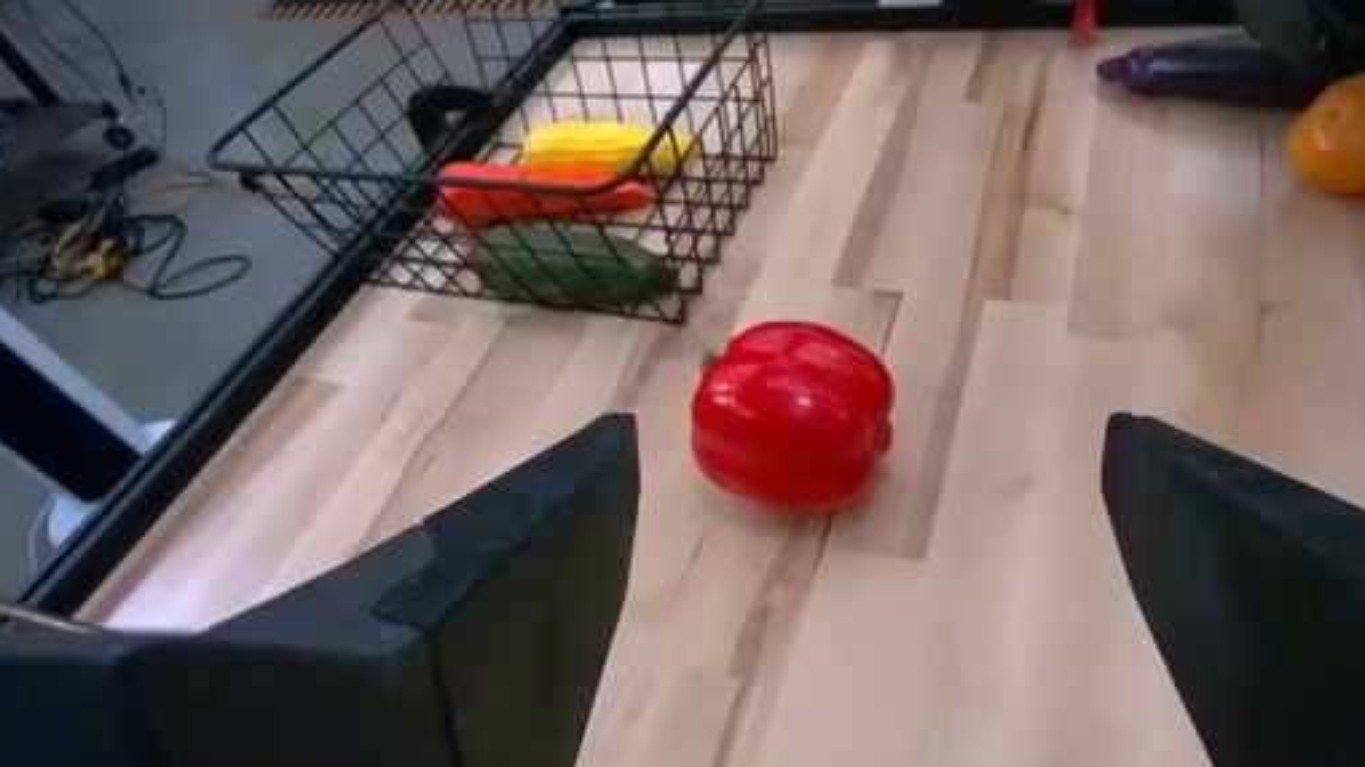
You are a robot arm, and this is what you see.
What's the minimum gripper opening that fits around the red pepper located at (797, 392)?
3.2 inches
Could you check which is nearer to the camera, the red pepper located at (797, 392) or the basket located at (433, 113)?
the red pepper
